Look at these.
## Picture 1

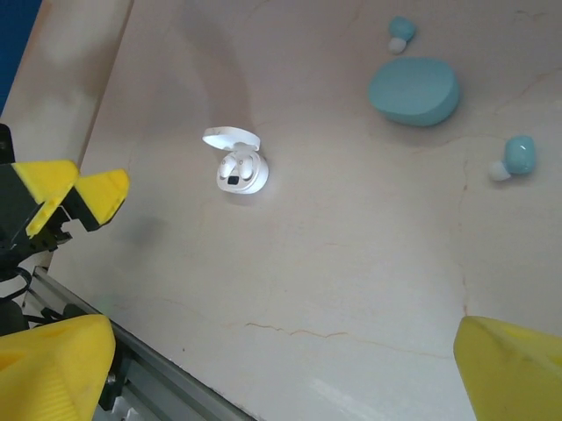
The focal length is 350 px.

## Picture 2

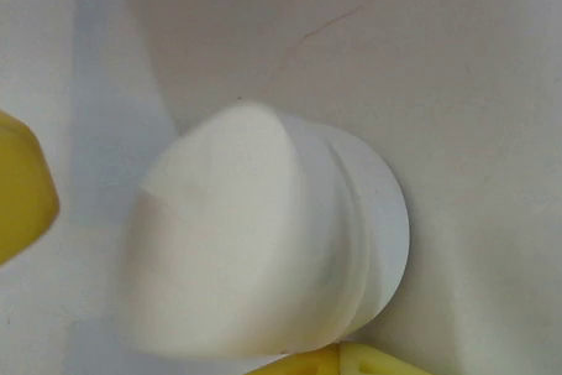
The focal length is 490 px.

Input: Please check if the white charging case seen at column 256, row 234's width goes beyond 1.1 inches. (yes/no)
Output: Yes
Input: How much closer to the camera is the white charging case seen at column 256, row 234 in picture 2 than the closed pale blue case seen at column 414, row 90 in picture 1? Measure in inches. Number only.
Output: 6.0
